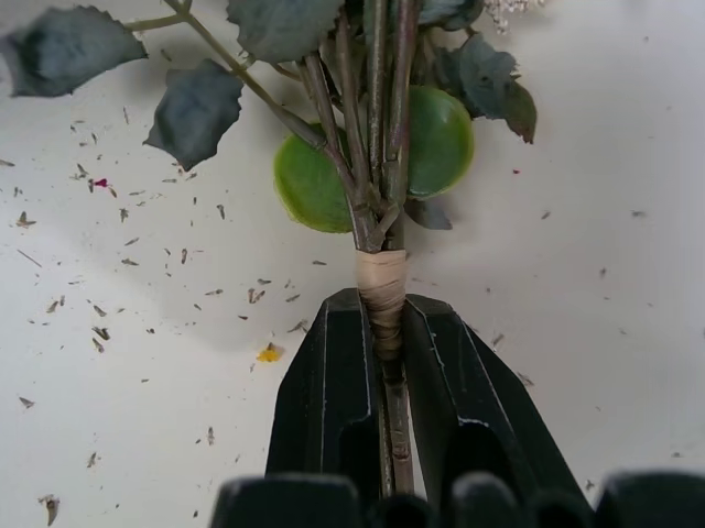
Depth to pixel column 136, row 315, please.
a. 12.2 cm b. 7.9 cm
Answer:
a. 12.2 cm
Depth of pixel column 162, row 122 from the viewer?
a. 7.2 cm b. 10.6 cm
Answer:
b. 10.6 cm
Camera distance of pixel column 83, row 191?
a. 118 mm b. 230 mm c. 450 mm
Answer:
a. 118 mm
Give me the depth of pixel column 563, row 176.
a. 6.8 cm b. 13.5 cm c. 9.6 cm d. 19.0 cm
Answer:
b. 13.5 cm
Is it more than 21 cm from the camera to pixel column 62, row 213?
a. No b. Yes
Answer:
a. No
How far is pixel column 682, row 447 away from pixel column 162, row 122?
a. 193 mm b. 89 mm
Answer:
a. 193 mm
